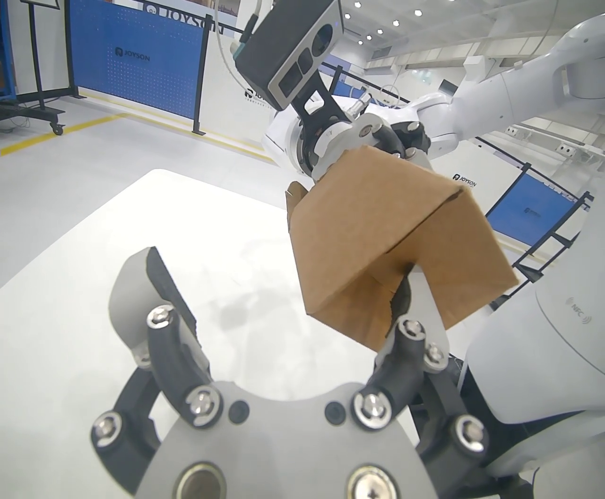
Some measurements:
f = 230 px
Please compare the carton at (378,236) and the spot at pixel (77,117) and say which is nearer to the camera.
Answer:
the carton at (378,236)
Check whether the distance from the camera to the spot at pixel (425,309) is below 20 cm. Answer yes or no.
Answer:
yes
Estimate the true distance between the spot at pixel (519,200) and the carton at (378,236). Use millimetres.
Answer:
4315 mm
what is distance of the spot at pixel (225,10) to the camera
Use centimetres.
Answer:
301.4 cm
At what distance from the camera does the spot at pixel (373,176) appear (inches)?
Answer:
4.5 in
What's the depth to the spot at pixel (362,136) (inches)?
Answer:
6.7 in
